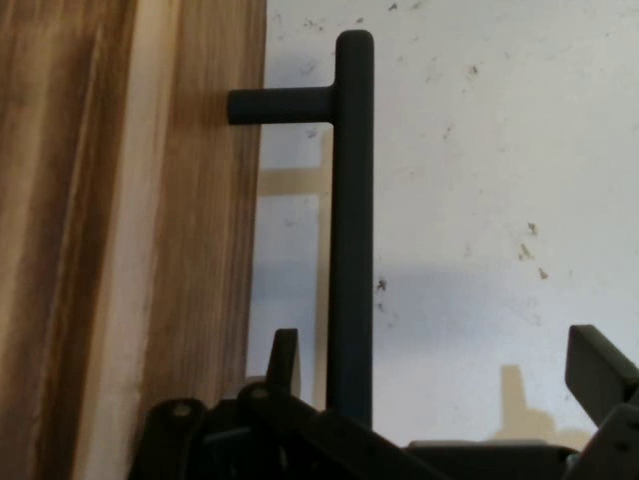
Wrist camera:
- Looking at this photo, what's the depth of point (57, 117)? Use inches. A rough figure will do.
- It's about 6 inches away.
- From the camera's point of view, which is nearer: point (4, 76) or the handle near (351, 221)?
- point (4, 76)
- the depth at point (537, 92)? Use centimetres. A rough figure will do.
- It's about 29 centimetres away.
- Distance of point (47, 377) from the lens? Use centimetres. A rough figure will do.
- About 14 centimetres.
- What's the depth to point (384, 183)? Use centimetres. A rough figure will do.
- It's roughly 29 centimetres from the lens.
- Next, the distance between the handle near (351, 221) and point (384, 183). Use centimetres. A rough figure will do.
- Approximately 8 centimetres.
